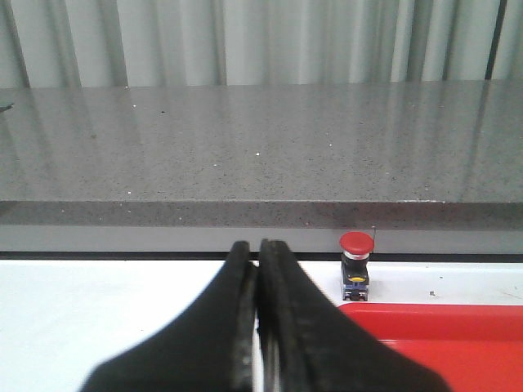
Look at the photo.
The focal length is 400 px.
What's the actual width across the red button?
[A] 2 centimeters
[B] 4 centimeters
B
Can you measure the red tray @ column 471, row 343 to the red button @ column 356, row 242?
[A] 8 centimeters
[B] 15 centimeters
B
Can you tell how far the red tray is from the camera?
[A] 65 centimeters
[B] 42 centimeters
B
